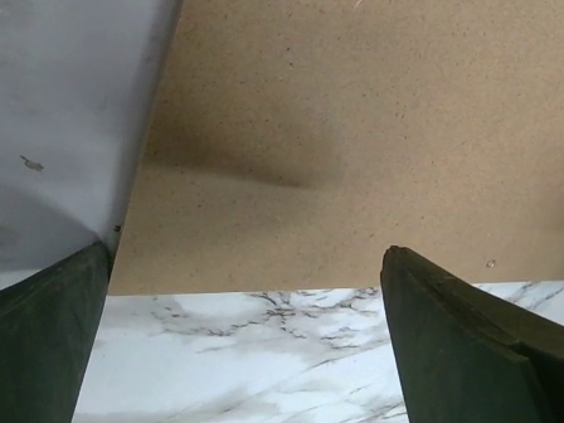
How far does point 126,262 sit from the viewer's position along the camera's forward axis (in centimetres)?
15.3

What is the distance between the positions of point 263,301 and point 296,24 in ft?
0.367

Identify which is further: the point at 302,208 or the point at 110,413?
the point at 110,413

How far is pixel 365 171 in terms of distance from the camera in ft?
0.550

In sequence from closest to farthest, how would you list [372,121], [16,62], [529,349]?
1. [529,349]
2. [16,62]
3. [372,121]

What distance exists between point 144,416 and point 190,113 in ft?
0.495

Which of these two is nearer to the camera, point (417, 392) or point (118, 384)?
point (417, 392)

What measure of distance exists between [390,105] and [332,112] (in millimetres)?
20

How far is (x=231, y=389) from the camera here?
0.231 meters

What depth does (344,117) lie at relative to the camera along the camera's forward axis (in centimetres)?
14.9

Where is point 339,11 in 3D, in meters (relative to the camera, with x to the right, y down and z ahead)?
(0.015, -0.052, 0.126)

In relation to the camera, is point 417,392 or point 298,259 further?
point 298,259

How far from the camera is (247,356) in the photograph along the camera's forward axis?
0.718 feet

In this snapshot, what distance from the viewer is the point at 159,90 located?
0.400 ft

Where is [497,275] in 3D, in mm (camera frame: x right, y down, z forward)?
(111, 32, 256)

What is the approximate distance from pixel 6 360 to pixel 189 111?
71 millimetres

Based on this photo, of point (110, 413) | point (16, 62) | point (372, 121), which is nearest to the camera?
point (16, 62)

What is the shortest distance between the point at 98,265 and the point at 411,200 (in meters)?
0.114

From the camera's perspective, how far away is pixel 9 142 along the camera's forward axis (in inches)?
4.60

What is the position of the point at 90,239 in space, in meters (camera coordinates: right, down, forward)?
(-0.057, 0.008, 0.145)

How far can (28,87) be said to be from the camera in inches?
4.35

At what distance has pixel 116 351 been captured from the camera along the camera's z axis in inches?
7.16

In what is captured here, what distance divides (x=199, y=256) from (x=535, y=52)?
13.1 centimetres
